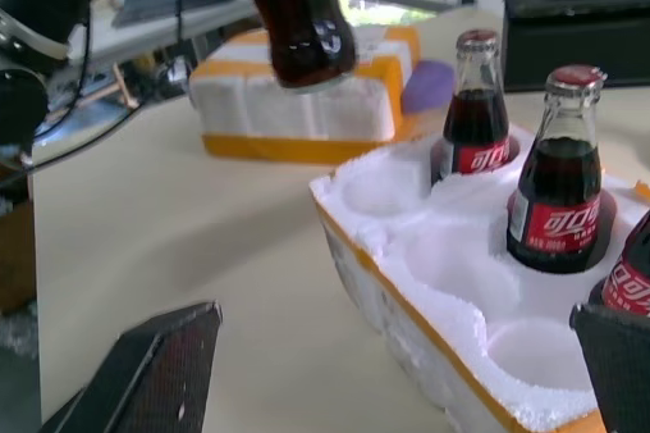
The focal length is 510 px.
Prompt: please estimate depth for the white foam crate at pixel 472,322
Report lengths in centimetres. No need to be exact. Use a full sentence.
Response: From the viewpoint of this photo, the white foam crate at pixel 472,322 is 26 centimetres away.

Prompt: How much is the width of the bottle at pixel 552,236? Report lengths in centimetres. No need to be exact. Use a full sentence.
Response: The width of the bottle at pixel 552,236 is 4 centimetres.

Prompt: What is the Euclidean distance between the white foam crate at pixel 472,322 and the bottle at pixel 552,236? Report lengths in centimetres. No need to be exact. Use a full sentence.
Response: The segment joining the white foam crate at pixel 472,322 and the bottle at pixel 552,236 has a length of 9 centimetres.

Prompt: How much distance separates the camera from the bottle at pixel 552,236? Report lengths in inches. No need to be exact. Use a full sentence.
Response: Looking through the camera, the bottle at pixel 552,236 is about 12 inches away.

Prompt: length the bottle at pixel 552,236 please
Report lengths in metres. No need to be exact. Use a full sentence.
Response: Lengthwise, the bottle at pixel 552,236 comes in at around 0.12 metres.

